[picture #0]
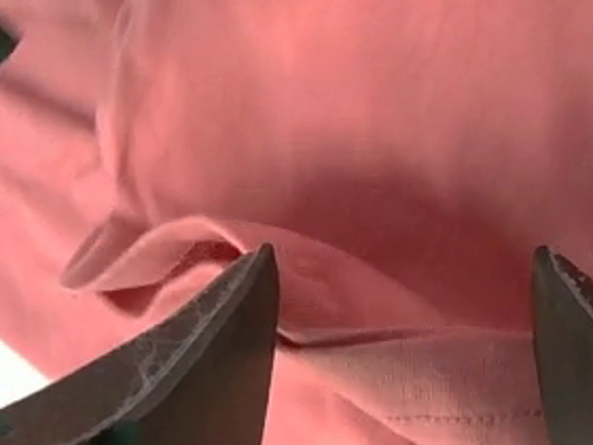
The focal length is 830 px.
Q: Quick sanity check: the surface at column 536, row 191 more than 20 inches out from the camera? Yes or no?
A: no
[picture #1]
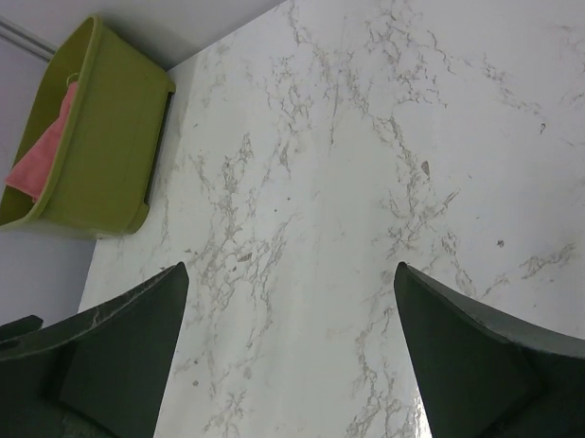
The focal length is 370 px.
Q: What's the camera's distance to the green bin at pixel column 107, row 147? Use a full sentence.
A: The depth of the green bin at pixel column 107, row 147 is 23.5 inches.
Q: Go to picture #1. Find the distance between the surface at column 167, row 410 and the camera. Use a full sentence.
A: The surface at column 167, row 410 lies at roughly 18.8 inches from the camera.
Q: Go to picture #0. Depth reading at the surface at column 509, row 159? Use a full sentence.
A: The depth of the surface at column 509, row 159 is 6.5 inches.
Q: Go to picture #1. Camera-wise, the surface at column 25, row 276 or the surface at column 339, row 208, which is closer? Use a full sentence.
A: Between the surface at column 25, row 276 and the surface at column 339, row 208, the one more in the foreground is the surface at column 339, row 208.
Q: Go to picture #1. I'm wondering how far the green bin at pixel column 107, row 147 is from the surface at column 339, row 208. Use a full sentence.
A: The direct distance between the surface at column 339, row 208 and the green bin at pixel column 107, row 147 works out to 16.5 inches.
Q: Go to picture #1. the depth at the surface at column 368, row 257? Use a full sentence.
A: The surface at column 368, row 257 is at a depth of 13.8 inches.
